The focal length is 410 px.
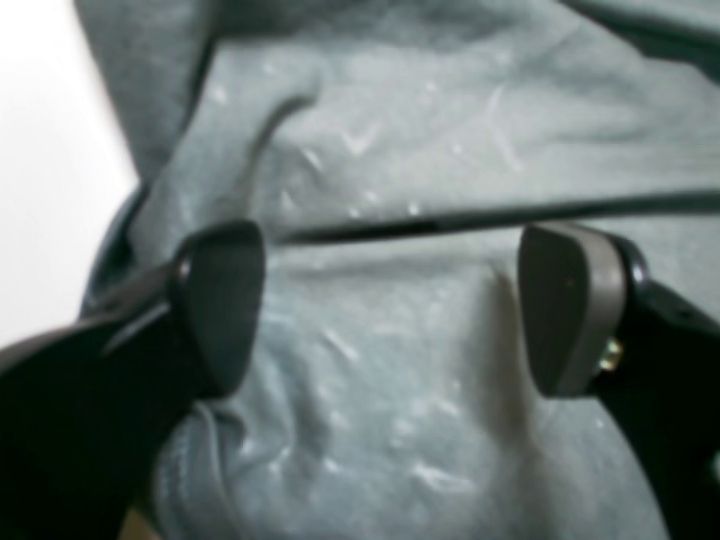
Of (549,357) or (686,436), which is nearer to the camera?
(686,436)

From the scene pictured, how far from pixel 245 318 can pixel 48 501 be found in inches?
1.76

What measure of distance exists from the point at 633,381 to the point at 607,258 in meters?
0.023

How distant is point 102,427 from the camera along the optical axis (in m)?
0.067

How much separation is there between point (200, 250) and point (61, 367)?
0.028 m

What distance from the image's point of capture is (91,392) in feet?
0.214

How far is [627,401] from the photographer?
0.072 meters

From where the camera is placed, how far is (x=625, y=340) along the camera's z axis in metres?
0.071

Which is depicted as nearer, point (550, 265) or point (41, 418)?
point (41, 418)

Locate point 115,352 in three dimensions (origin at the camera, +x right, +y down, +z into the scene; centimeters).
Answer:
(-3.8, 1.3, 6.8)

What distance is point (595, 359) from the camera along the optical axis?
7.4cm

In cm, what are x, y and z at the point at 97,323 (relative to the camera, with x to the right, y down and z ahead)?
(-4.1, 0.8, 6.7)

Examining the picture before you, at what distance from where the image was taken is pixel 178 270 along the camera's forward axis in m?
0.076

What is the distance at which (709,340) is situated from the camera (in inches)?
2.20

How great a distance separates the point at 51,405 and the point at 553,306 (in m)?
0.087

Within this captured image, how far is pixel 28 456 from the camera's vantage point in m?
0.057

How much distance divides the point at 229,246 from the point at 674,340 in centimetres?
8.4

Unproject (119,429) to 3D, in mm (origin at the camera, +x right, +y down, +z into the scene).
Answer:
(-39, 26, 70)

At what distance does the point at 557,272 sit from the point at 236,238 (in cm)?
6.8

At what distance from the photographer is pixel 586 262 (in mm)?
71

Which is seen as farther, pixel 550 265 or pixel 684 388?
pixel 550 265
